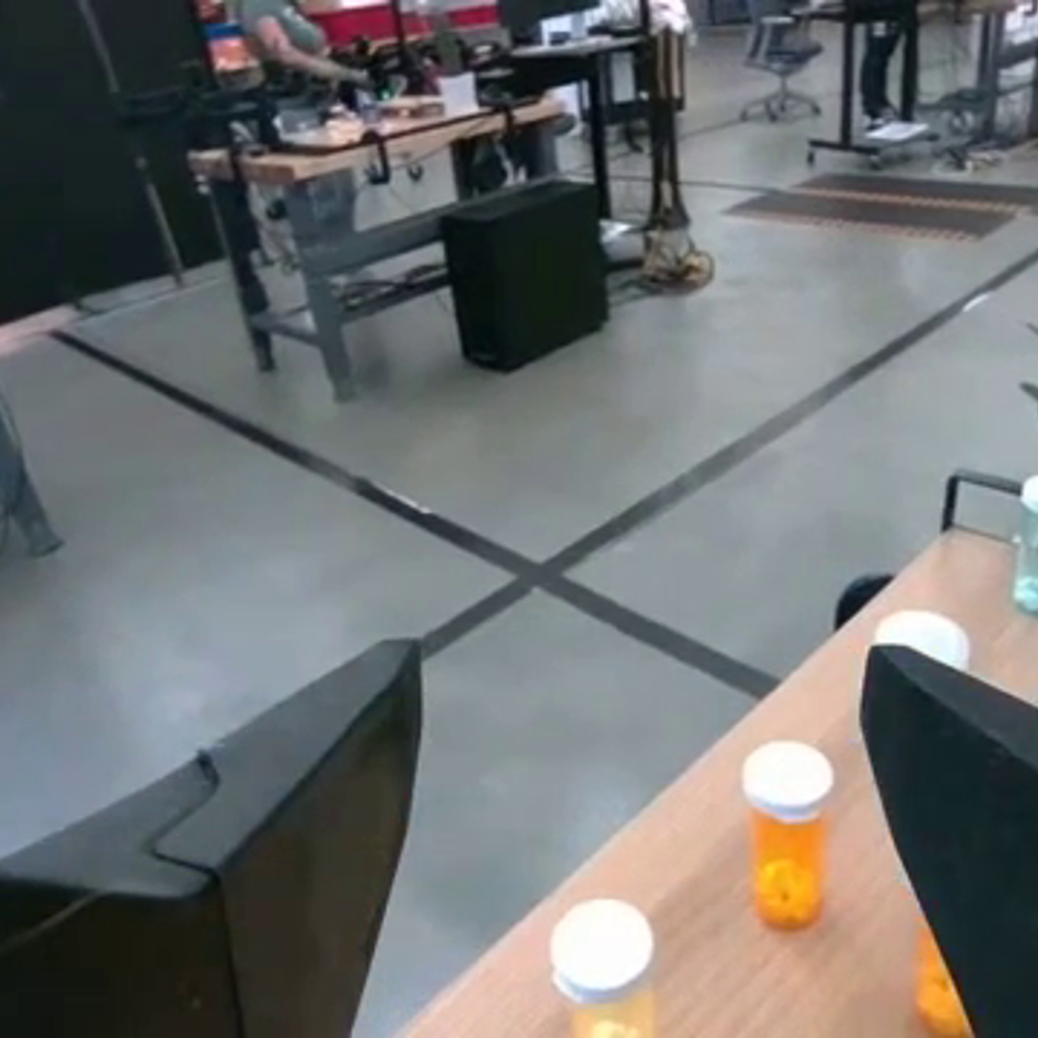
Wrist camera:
For someone standing in front of the camera and facing it, is the yellow bottle near (785, 768) to their left or right?
left

Rotate the picture 90 degrees clockwise. Does the yellow bottle near (785, 768) end up above or below the white cap near (601, 935)?
below

